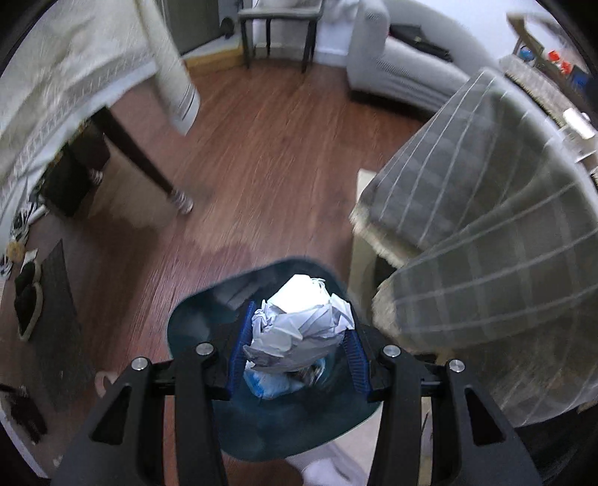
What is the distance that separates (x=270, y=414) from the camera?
370 mm

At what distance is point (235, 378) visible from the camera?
0.225 ft

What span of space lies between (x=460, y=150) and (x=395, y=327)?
19.4 centimetres

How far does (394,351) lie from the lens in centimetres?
7.4

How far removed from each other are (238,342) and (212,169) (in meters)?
0.74

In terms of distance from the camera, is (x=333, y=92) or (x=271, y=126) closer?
(x=271, y=126)

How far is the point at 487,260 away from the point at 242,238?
558 mm

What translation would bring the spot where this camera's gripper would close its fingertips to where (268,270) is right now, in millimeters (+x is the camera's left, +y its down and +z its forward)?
(35, -7, 148)

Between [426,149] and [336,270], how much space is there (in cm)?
40.9

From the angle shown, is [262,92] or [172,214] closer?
[172,214]

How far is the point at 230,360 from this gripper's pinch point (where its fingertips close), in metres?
0.07

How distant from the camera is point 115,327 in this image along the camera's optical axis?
46.2 cm

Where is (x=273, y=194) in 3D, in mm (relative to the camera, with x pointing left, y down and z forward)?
(72, -159, 669)

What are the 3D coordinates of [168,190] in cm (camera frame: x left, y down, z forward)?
(34.4, -15.1, 52.8)

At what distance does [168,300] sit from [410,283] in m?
0.55

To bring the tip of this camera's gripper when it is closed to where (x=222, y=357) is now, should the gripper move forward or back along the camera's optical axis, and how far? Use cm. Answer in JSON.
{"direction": "back", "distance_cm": 6.0}

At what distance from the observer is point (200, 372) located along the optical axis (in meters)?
0.06

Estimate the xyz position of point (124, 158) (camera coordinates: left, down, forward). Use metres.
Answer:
(0.749, -0.386, 0.727)

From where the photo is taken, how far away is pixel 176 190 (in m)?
0.55

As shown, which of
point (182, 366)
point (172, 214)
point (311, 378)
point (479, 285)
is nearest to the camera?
point (182, 366)

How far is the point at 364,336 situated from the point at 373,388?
0.091ft

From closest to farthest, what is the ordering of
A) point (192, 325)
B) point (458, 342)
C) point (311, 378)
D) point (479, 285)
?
point (479, 285) < point (458, 342) < point (192, 325) < point (311, 378)

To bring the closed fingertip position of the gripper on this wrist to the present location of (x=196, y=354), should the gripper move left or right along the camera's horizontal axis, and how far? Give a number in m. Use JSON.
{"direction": "left", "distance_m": 0.035}

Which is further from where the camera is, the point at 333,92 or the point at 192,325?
the point at 333,92

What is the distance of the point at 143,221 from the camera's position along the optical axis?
1.987 feet

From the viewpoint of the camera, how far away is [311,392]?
0.43 meters

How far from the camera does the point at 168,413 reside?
389mm
